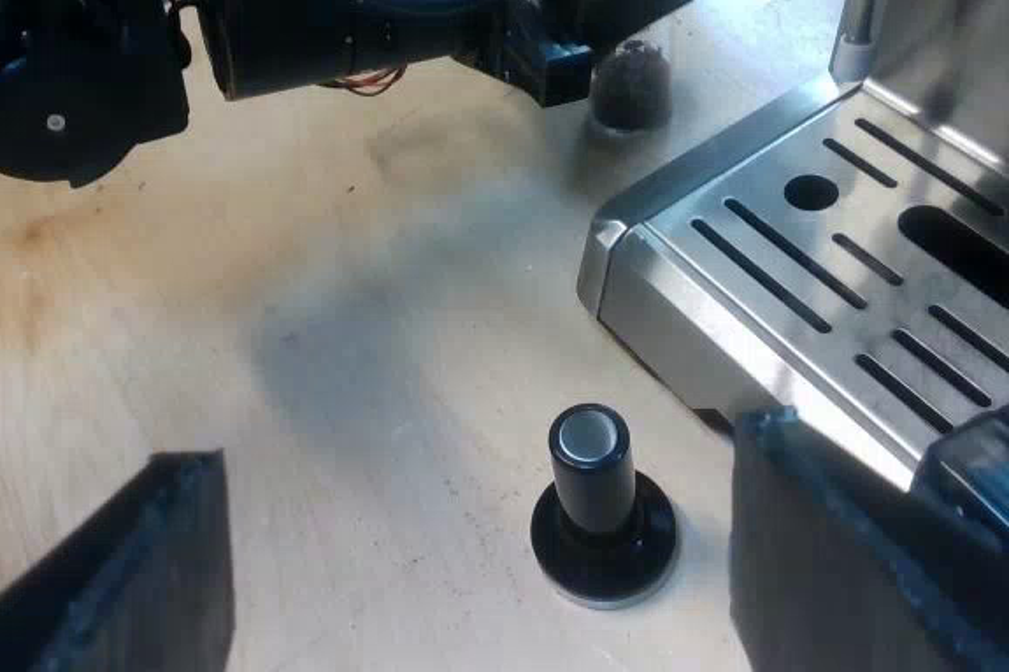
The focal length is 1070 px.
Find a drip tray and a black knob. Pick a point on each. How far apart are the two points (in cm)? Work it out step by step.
Drip tray: pixel (823, 272), depth ≈ 37.1 cm
Black knob: pixel (606, 527), depth ≈ 35.0 cm
Difference in the image plane ≈ 11.4 cm
Depth difference = 37.1 - 35.0 = 2.1 cm
Total distance = √(difference in the image plane² + depth difference²) = √(11.4² + 2.1²) = 11.6 cm
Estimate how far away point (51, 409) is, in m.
0.47
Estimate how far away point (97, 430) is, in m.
0.45
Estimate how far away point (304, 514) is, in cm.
40.8
